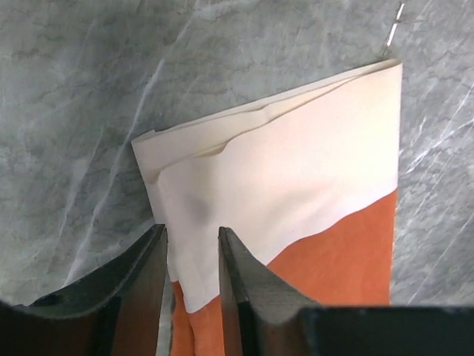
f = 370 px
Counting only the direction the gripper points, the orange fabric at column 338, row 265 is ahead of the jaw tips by 3.3 centimeters.
